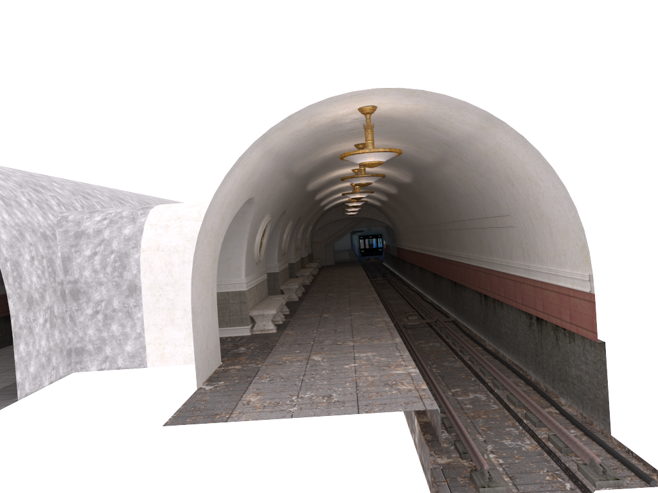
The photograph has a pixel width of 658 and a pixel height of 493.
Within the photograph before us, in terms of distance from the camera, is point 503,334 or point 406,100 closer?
point 406,100

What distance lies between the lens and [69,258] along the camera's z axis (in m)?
9.79

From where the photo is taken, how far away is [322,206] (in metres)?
28.6

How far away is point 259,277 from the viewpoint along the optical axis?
14294 millimetres

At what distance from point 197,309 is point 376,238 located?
127ft

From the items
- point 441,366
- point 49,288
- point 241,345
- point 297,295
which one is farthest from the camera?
point 297,295

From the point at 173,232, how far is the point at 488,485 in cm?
639

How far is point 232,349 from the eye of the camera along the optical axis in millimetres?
10815

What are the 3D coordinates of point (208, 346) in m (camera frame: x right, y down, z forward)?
(-1.87, 1.55, 8.83)

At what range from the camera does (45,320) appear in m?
8.98

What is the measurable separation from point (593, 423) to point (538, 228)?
3.19 metres

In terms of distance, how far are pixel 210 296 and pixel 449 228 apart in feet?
33.7

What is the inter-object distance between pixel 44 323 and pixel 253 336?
4317mm

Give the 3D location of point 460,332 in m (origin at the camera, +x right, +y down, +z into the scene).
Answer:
(3.77, 2.48, 16.33)

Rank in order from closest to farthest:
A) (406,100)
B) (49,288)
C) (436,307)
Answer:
(406,100)
(49,288)
(436,307)

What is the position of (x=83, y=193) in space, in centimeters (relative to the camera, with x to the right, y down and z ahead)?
(-555, -120, 1289)

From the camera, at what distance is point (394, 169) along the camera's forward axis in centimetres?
1668

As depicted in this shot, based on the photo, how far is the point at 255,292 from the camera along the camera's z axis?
1355cm

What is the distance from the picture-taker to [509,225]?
11.2 m

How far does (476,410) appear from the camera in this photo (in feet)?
32.0

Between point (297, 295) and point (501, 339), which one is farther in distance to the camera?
point (297, 295)

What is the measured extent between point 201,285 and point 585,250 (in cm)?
555
